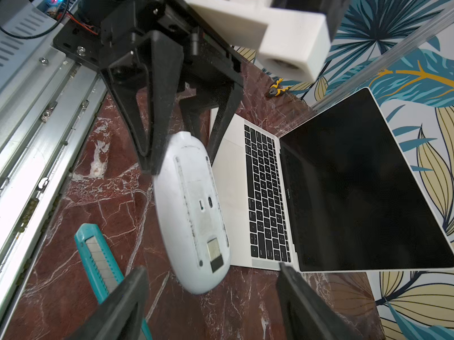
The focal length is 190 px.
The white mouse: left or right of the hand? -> left
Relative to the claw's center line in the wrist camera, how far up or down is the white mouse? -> up: 0.2 cm
